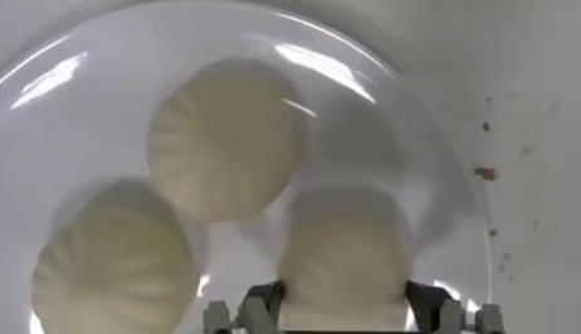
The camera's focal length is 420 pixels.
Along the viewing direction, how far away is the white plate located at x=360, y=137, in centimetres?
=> roughly 24.1 centimetres
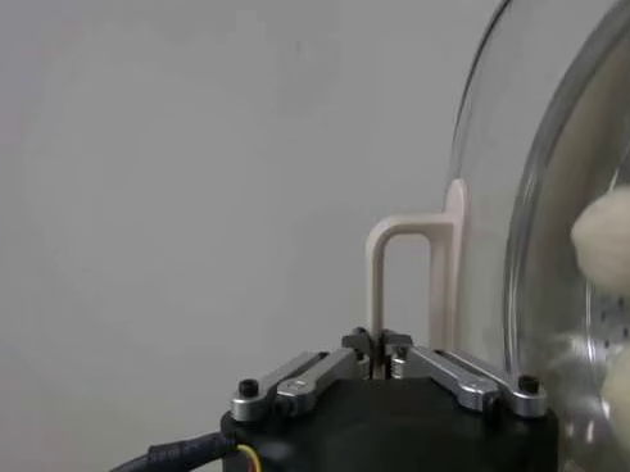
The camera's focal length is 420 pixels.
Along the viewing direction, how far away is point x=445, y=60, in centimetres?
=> roughly 51.0 centimetres
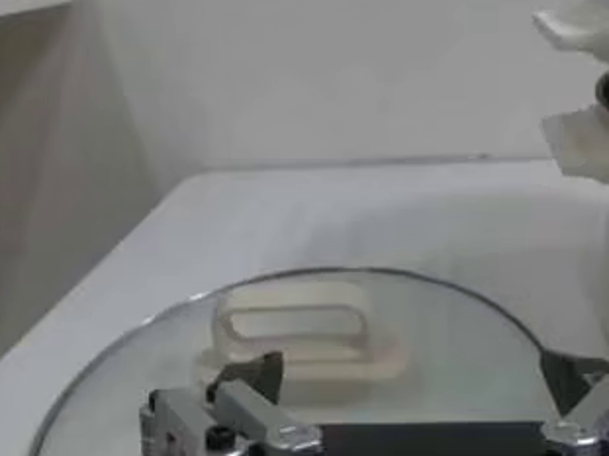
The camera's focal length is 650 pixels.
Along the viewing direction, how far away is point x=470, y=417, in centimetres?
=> roughly 33.8 centimetres
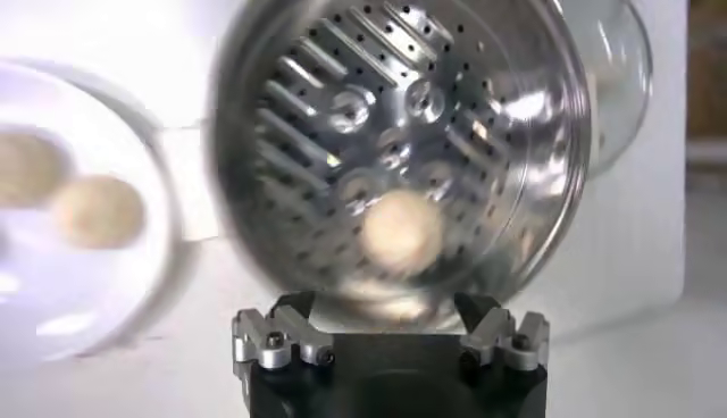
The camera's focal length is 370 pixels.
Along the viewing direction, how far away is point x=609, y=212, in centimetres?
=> roughly 60.2 centimetres
